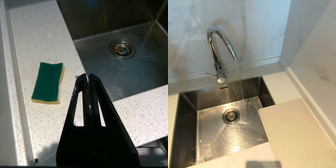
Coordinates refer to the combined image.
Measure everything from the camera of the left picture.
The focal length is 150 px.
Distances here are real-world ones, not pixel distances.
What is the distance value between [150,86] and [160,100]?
0.279 m

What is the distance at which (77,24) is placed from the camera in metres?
0.643

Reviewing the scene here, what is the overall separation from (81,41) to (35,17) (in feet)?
0.850

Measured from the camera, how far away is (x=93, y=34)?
0.709 meters

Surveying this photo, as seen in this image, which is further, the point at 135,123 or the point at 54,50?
the point at 54,50

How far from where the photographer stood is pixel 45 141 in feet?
0.956

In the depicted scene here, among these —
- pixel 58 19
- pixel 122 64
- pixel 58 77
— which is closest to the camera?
pixel 58 77

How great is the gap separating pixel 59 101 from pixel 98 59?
1.237 feet

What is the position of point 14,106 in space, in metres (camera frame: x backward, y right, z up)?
(-0.286, -0.137, -0.045)

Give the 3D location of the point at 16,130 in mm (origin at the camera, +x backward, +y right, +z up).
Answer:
(-260, -121, -83)

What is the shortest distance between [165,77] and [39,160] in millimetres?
561

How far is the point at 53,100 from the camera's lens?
33.6 cm

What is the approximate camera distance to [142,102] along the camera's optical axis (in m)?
0.337

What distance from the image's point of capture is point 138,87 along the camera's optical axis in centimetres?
60.2

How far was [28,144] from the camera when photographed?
270mm

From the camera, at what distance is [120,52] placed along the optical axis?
2.247 ft
